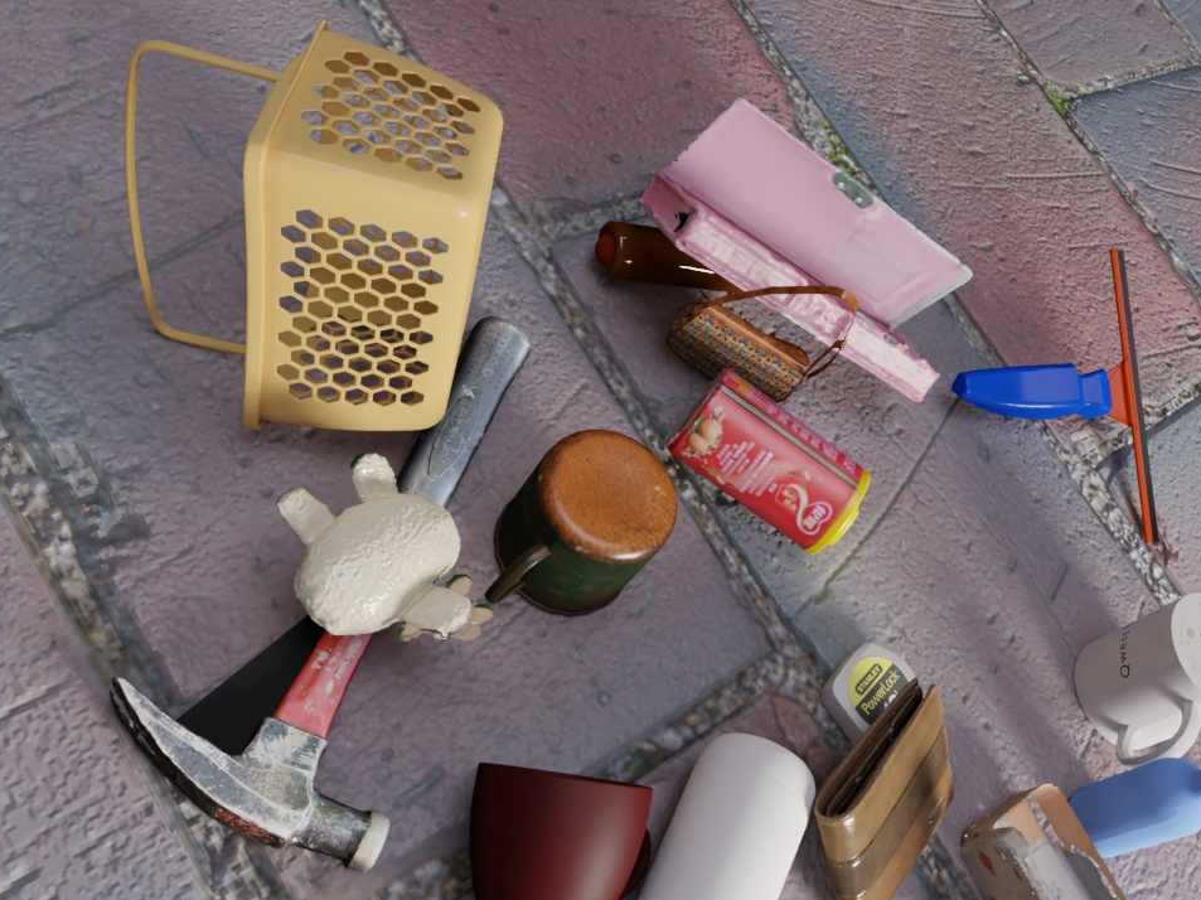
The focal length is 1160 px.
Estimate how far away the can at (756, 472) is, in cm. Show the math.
Edges: (695, 407), (852, 523)
Physical size ≈ 12.7 cm
Size in pixels = √((852 - 695)² + (523 - 407)²) = 195 px
Distance from the camera = focal length × physical size / size in pixels = 1160 × 12.7 / 195 = 75.5 cm
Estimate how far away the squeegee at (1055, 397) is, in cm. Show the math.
Edges: (1112, 250), (1154, 544)
Physical size ≈ 23.9 cm
Size in pixels = √((1154 - 1112)² + (544 - 250)²) = 297 px
Distance from the camera = focal length × physical size / size in pixels = 1160 × 23.9 / 297 = 93.3 cm
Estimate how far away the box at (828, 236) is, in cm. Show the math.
Edges: (657, 171), (937, 377)
Physical size ≈ 23.6 cm
Size in pixels = √((937 - 657)² + (377 - 171)²) = 348 px
Distance from the camera = focal length × physical size / size in pixels = 1160 × 23.6 / 348 = 78.7 cm
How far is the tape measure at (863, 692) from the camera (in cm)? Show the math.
Edges: (901, 656), (837, 725)
Physical size ≈ 6.0 cm
Size in pixels = √((901 - 837)² + (725 - 656)²) = 94 px
Distance from the camera = focal length × physical size / size in pixels = 1160 × 6.0 / 94 = 74.0 cm
